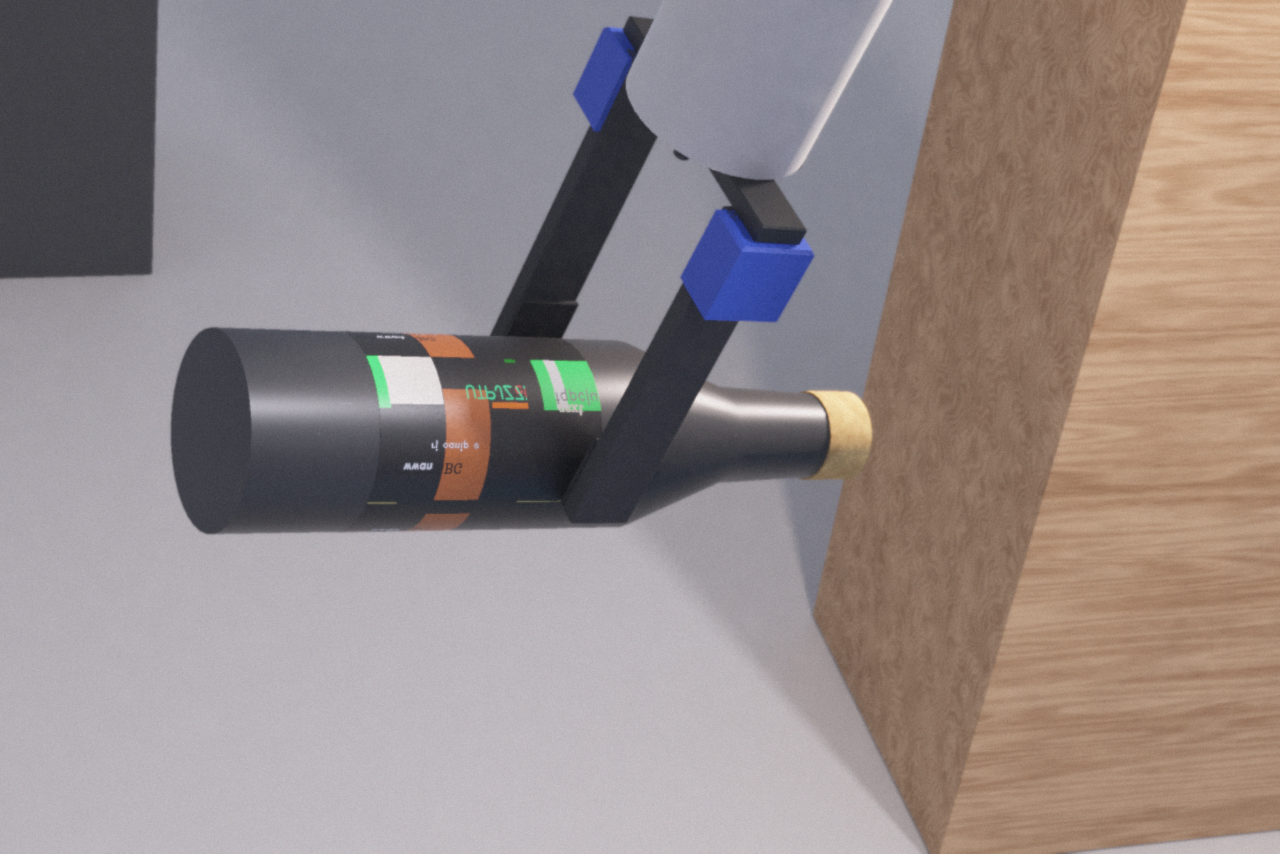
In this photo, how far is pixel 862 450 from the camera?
80.0 cm

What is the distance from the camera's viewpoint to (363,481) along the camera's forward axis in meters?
0.686

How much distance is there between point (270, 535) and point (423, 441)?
4.761 feet

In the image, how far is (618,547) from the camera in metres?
2.170

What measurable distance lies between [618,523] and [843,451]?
0.089 metres

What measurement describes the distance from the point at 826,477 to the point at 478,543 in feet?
4.471

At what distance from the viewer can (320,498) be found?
68.2cm

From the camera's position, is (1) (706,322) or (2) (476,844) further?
(2) (476,844)

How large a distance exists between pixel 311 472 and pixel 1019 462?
1097 millimetres

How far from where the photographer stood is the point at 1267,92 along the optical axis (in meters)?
1.517

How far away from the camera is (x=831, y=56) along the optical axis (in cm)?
63.6

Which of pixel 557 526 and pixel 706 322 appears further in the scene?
pixel 557 526

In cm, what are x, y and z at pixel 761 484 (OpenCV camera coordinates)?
(11.6, 5.5, 228.0)

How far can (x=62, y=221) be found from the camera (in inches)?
93.21

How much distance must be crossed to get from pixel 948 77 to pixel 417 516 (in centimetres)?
116.7

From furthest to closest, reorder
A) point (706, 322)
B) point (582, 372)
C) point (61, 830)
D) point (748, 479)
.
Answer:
1. point (61, 830)
2. point (748, 479)
3. point (582, 372)
4. point (706, 322)

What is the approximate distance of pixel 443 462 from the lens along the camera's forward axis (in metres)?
0.697

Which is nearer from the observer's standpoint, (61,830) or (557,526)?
(557,526)

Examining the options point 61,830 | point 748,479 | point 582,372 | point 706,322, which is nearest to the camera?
point 706,322

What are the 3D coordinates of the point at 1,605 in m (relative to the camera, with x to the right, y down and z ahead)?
(-0.534, 0.149, 1.992)

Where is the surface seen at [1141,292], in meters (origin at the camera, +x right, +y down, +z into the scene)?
(0.334, -0.090, 1.588)

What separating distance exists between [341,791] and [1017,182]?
0.703m

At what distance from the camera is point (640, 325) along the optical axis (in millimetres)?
2483
